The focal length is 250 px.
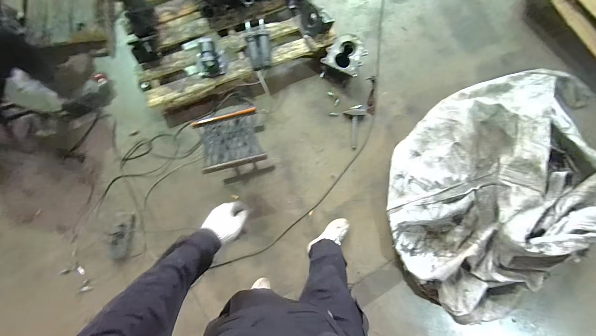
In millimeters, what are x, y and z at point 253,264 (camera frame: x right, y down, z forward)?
(-232, 507, 1322)

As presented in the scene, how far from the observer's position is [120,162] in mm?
1347

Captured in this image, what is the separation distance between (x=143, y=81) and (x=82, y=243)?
898 mm

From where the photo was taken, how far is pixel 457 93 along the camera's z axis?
1.447 meters

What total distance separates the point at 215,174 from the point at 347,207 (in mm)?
746

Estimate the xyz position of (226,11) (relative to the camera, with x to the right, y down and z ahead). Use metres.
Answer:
(-0.385, -0.840, 1.349)

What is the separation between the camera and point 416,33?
1550 mm

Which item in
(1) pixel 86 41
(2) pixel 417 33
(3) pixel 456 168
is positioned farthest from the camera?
(2) pixel 417 33

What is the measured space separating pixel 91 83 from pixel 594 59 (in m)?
2.938

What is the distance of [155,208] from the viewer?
133.7 centimetres

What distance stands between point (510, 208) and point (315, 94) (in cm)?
108.5

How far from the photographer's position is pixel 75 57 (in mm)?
1302

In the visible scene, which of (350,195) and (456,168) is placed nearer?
(456,168)

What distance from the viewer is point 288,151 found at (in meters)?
1.384

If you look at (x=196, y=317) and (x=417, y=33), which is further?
(x=417, y=33)

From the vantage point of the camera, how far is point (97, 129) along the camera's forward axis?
53.44 inches

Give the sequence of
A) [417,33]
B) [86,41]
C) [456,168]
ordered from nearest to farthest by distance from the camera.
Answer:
[456,168]
[86,41]
[417,33]

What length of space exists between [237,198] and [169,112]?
58.9 cm

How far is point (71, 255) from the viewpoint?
4.207 ft

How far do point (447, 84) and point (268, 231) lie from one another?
4.505 feet

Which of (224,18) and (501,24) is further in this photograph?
(501,24)

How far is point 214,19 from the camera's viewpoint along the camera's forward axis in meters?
1.356

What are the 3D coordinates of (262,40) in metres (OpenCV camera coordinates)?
(-0.187, -0.671, 1.324)
